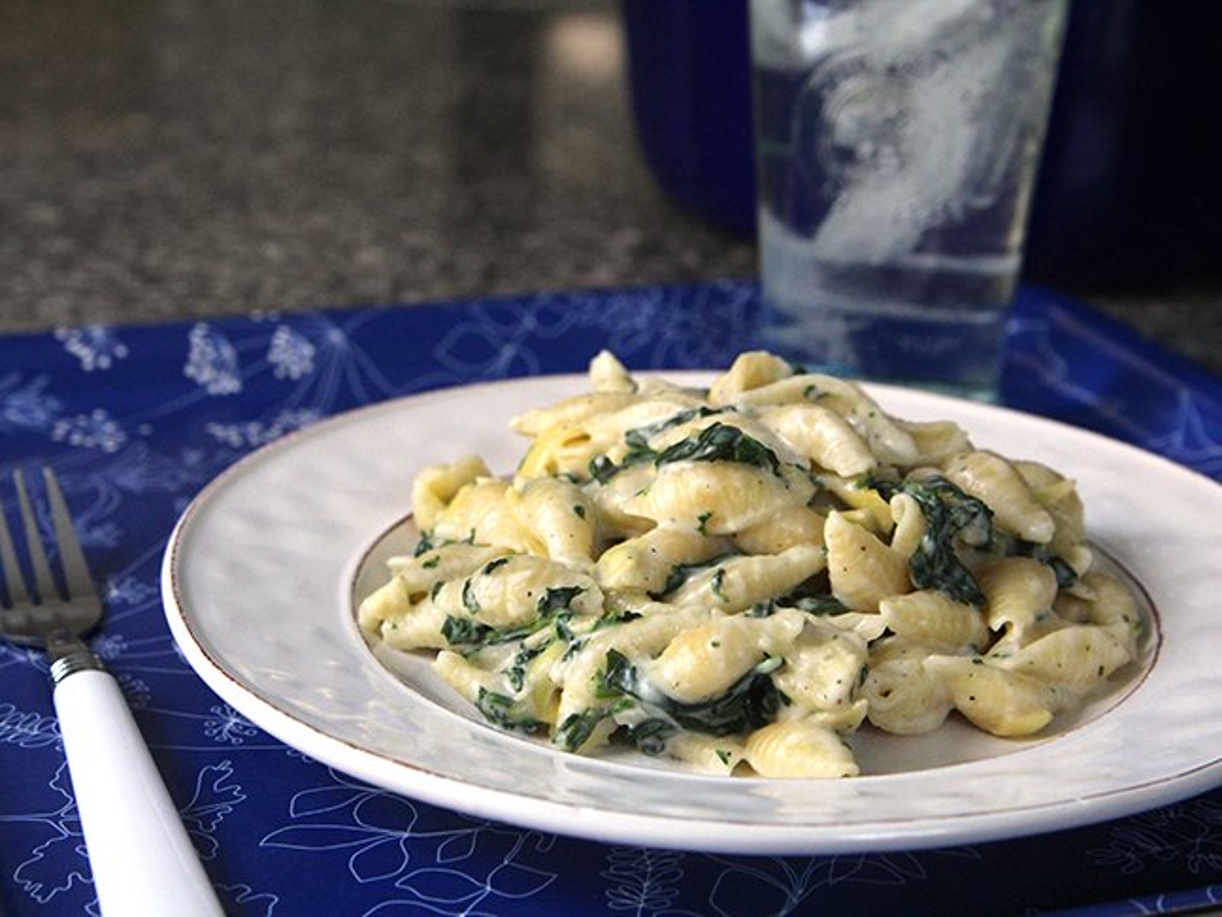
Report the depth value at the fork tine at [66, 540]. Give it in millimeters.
Estimated at 646 mm.

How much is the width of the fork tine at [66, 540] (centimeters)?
Something like 0.4 cm.

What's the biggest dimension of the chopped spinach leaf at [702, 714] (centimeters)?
Estimated 3.7 cm.

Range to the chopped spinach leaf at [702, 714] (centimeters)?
Roughly 55.4 cm.

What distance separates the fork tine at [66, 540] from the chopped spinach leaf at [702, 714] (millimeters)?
My estimate is 175 mm.

